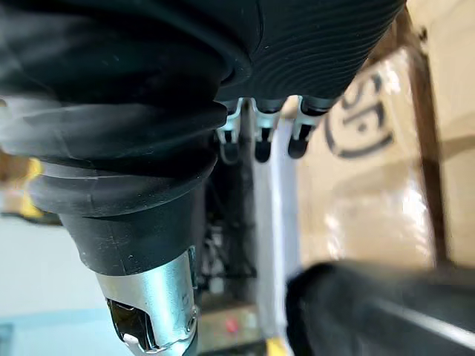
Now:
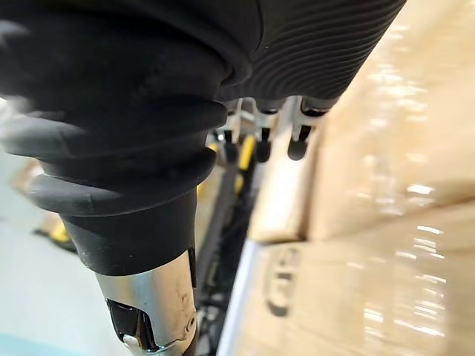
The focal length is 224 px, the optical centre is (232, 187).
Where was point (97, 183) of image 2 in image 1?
on the gripper
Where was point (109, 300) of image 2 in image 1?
on the gripper
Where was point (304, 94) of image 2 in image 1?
on the gripper
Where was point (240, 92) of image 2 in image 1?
on the gripper
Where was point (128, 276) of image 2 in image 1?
on the gripper
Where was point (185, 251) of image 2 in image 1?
on the gripper
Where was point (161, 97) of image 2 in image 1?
on the gripper
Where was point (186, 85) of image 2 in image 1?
on the gripper
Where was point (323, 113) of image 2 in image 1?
on the gripper
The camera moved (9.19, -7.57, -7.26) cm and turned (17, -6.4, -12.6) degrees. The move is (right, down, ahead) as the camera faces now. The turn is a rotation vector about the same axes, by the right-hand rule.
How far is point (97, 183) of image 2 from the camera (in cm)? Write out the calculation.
Match in image 1: it moves with the camera, so can't triangulate
Depth by eye ≈ 5.1 cm
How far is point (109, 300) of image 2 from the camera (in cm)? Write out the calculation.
Match in image 1: it moves with the camera, so can't triangulate
Depth by eye ≈ 6.8 cm
